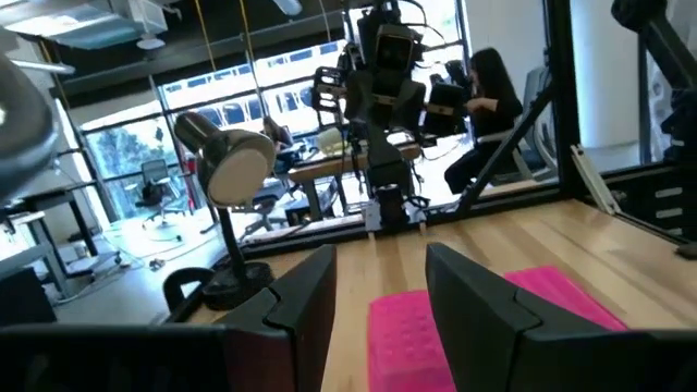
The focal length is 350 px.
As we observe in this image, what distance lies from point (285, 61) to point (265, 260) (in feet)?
13.57

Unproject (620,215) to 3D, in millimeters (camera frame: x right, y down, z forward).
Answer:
(463, 25, 601)

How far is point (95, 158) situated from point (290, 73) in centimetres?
284.8

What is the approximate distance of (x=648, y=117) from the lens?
2.33m

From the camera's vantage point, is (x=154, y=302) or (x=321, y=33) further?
(x=321, y=33)

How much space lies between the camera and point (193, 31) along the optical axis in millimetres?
4424

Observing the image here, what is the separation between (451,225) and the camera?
732mm

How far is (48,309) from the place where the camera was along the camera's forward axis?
3000 millimetres

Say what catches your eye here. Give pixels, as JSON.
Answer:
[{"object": "person", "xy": [484, 92]}]

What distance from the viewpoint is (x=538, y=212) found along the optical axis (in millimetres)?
694

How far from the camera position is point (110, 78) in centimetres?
450.3

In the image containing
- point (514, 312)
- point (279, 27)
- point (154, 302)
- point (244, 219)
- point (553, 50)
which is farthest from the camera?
point (279, 27)

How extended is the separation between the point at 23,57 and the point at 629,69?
20.795ft

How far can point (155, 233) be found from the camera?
460.8 centimetres

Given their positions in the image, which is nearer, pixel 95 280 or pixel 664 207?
pixel 664 207

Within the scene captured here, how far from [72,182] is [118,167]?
0.67m

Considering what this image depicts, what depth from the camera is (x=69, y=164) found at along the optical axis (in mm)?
4069

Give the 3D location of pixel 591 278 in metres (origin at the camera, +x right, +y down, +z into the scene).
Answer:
(0.304, 0.099, 0.444)
